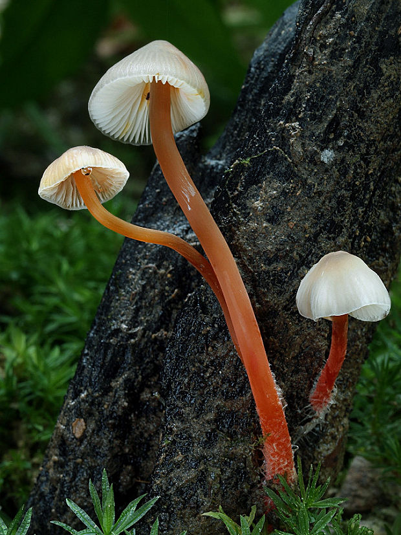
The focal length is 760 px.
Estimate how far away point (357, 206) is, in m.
0.134
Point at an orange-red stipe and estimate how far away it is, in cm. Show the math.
Location: (227, 285)
Endpoints: (152, 85), (292, 479)
Apparent span = sqrt((292 - 152)**2 + (479 - 85)**2) = 418 px
Real span ~ 6.9 cm
Distance from the camera = focal length * real span / apparent span = 760 * 6.9 / 418 = 12.5 cm
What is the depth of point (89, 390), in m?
0.146
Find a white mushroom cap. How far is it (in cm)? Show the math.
Location: (133, 92)
Endpoints: (89, 114), (200, 73)
Apparent span = sqrt((200 - 89)**2 + (114 - 73)**2) = 118 px
Real span ~ 2.0 cm
Distance from the camera = focal length * real span / apparent span = 760 * 2.0 / 118 = 12.9 cm
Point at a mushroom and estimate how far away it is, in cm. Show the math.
Location: (169, 112)
Endpoints: (133, 54), (292, 477)
Apparent span = sqrt((292 - 133)**2 + (477 - 54)**2) = 452 px
Real span ~ 7.5 cm
Distance from the camera = focal length * real span / apparent span = 760 * 7.5 / 452 = 12.6 cm
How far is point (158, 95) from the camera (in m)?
0.126
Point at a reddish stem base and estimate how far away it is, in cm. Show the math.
Location: (331, 364)
Endpoints: (317, 412), (345, 314)
Apparent span = sqrt((345 - 317)**2 + (412 - 314)**2) = 102 px
Real span ~ 1.7 cm
Distance from the camera = focal length * real span / apparent span = 760 * 1.7 / 102 = 12.7 cm
